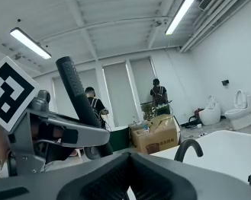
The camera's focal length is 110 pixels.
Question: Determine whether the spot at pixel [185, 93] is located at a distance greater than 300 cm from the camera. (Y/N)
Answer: Y

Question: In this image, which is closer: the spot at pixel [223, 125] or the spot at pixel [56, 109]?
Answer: the spot at pixel [223, 125]

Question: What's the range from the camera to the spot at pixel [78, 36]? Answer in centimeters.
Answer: 316 cm

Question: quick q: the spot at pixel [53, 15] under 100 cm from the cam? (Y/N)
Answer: N

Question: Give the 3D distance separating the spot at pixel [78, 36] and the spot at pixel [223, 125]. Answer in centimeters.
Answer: 545 cm

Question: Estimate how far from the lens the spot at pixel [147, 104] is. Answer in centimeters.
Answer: 472 cm

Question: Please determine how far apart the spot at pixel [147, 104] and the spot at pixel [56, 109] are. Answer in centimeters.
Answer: 402 cm

